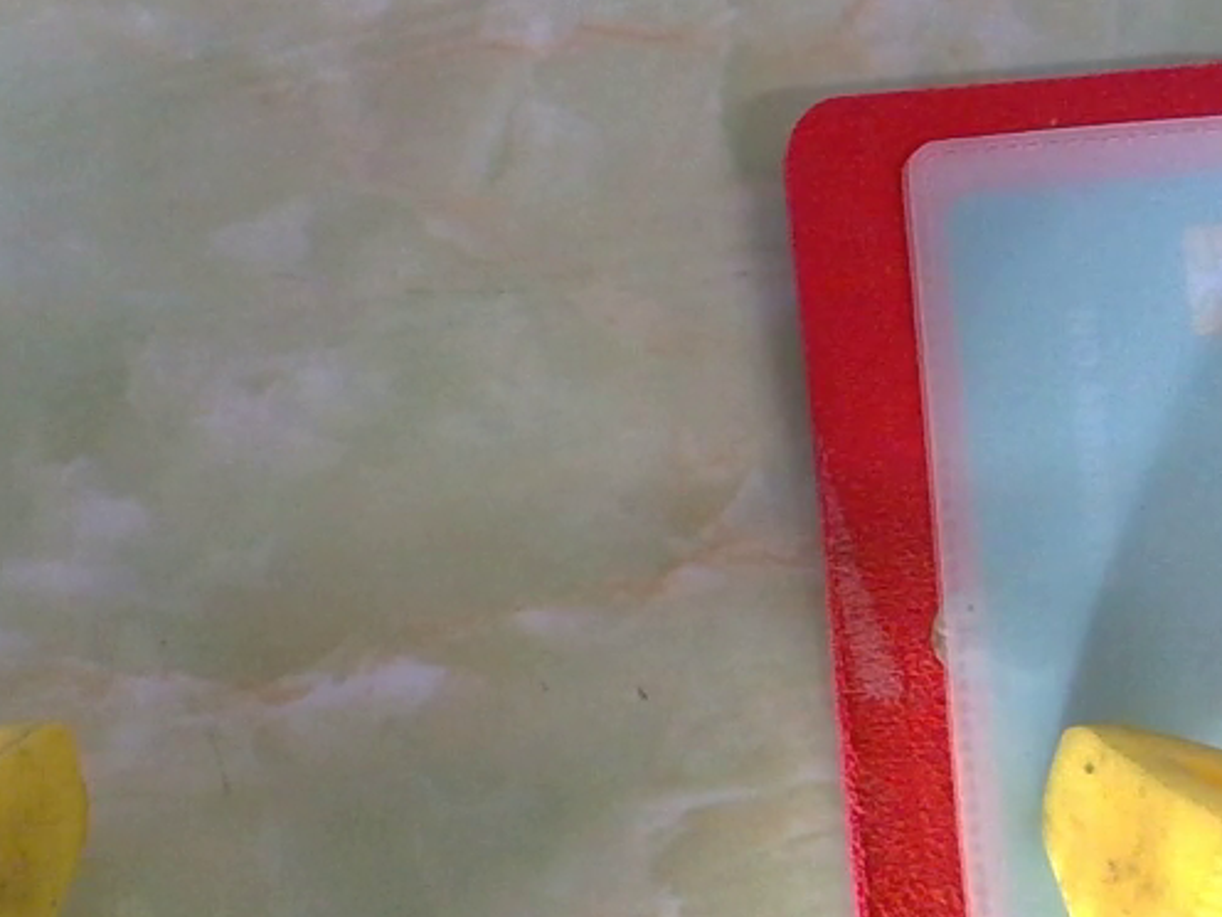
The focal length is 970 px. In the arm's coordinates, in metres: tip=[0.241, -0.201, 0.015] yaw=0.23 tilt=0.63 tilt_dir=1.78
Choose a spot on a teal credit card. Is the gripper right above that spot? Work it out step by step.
Teal credit card: pixel (1127, 284)
Going straight down, the gripper lands at: (560, 709)
Error right in the image ≈ 0.055 m
Error up in the image ≈ 0.043 m
Image right, in the arm's axes = (cos(yaw), sin(yaw)) = (cos(0.23), sin(0.23)) = (0.974, 0.228)
Image up, in the arm's axes = (-sin(yaw), cos(yaw)) = (-0.228, 0.974)
Move = error right × image right + error up × image up = 0.055 × (0.974, 0.228) + 0.043 × (-0.228, 0.974) = (0.044, 0.054) m
Target = tip + move = (0.241, -0.201) + (0.044, 0.054) = (0.285, -0.147) m
Distance to move = √(0.044² + 0.054²) = 0.070 m
Lined up (within 0.02 m)? 0.070 ≥ 0.02, so no
